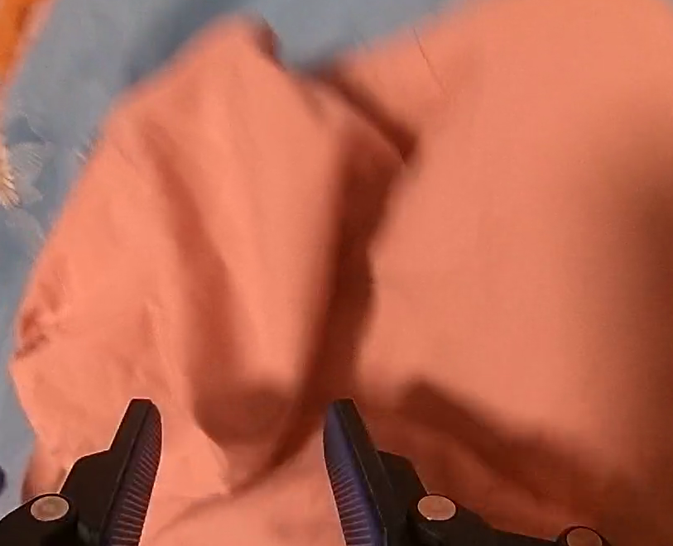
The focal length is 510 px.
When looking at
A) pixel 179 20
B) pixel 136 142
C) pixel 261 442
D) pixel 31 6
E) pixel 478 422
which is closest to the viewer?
pixel 478 422

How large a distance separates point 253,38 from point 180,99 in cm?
3.8

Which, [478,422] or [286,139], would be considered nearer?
[478,422]

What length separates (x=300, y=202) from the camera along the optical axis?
14.0 cm

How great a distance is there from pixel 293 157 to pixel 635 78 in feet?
0.314

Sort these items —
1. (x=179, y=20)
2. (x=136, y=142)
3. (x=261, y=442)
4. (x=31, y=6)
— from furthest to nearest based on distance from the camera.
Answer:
(x=31, y=6), (x=179, y=20), (x=136, y=142), (x=261, y=442)

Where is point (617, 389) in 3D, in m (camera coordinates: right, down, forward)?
(0.062, 0.024, 0.096)

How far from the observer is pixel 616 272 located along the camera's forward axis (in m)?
0.100

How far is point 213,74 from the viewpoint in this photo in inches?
6.46

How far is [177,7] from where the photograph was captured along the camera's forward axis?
0.848 ft

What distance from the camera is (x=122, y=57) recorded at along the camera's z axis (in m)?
0.281

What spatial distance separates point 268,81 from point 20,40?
18.36 inches

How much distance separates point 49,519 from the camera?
6.6 cm

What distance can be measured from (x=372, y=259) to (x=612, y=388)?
3.16 inches

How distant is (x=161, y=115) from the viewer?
175mm

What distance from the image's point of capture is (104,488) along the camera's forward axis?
3.11 inches

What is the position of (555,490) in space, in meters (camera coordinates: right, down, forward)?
(0.053, 0.049, 0.103)

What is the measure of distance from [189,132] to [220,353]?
7.8 centimetres

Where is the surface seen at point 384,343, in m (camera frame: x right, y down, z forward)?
(0.014, 0.020, 0.144)

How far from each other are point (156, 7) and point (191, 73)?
133 mm

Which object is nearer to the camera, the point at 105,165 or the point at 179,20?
the point at 105,165

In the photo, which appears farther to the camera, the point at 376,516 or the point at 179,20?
the point at 179,20

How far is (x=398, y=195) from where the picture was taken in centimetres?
14.9
